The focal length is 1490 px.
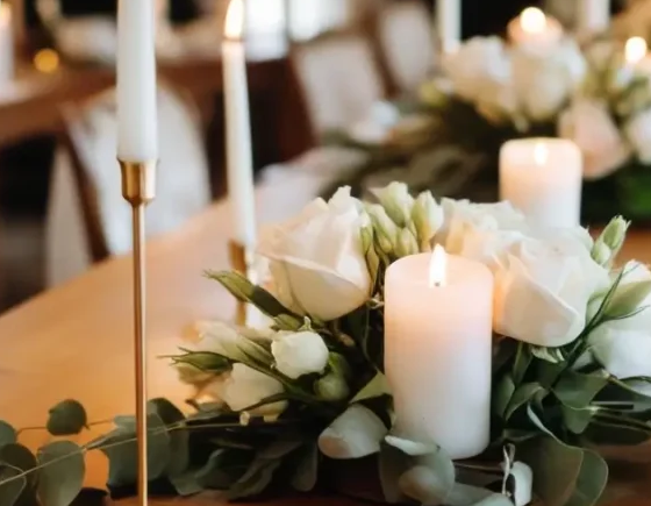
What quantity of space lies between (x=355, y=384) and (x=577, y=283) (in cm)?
18

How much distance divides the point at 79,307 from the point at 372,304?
0.65 metres

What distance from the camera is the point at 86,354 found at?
1472 mm

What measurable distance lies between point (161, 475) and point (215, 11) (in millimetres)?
5398

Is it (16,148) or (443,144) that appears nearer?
(443,144)

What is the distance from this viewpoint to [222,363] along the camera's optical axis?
112 centimetres

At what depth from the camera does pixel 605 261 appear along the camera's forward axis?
1110 millimetres

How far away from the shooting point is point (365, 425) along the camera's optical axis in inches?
40.7

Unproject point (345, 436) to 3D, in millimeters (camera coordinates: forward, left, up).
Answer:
(1021, -14, -126)

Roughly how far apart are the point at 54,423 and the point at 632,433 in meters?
0.44

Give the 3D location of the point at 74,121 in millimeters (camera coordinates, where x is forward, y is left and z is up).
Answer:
(2146, 362, 190)

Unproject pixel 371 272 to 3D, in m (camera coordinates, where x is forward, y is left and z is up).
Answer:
(1.09, -0.03, -0.01)

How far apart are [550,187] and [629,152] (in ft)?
1.19

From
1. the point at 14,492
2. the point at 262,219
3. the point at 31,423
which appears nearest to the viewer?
the point at 14,492

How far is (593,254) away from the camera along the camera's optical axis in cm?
112

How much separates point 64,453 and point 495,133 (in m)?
1.13

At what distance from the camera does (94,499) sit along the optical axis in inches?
42.5

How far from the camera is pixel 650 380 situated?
3.62 feet

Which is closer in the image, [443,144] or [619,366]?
[619,366]

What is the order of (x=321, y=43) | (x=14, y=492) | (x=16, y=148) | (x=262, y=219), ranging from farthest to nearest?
(x=16, y=148)
(x=321, y=43)
(x=262, y=219)
(x=14, y=492)

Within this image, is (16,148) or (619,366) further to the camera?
(16,148)

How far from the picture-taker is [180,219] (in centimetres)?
248

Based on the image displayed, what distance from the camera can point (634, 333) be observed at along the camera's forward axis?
1.07 meters
